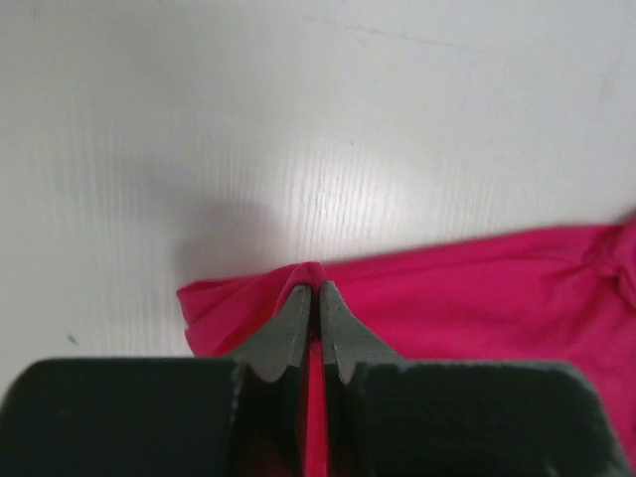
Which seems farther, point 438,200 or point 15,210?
point 438,200

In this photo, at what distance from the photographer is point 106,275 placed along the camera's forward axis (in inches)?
7.81

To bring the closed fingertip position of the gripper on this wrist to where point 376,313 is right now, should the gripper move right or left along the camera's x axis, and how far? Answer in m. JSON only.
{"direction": "right", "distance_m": 0.034}

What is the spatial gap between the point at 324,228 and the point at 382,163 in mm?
47

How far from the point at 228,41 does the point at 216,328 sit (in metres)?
0.14

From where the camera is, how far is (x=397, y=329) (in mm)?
234

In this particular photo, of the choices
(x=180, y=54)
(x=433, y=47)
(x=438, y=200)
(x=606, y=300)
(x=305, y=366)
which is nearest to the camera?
(x=305, y=366)

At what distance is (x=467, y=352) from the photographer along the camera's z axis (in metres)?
0.25

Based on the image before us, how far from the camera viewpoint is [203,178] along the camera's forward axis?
19.7cm

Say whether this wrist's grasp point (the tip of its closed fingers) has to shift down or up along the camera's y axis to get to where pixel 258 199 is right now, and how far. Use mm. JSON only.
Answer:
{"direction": "up", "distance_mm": 41}

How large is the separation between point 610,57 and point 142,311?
30.3 cm

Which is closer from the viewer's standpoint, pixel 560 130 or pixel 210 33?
pixel 210 33

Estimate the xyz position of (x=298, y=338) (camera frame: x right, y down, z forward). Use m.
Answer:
(-0.005, 0.022, 0.091)

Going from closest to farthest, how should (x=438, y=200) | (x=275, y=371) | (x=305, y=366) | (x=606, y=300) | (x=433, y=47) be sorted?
(x=275, y=371), (x=305, y=366), (x=433, y=47), (x=438, y=200), (x=606, y=300)

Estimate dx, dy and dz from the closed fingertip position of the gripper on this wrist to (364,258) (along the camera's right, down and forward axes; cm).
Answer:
(2.7, -0.9, 7.6)

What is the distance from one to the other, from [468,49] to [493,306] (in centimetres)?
15.3

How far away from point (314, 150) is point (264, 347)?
140 millimetres

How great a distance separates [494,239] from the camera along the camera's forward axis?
0.24 meters

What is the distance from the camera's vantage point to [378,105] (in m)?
0.21

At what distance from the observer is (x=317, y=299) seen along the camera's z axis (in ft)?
0.45

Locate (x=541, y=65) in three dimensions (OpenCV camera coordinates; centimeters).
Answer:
(12.5, -10.2, 21.9)

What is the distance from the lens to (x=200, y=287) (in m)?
0.21

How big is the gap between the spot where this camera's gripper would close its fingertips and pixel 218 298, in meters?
0.07

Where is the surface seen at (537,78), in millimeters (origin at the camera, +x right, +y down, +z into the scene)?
(124, -95, 220)

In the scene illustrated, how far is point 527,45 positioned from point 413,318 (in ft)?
0.55

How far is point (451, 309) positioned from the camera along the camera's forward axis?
24.1 cm

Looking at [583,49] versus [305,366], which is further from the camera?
[583,49]
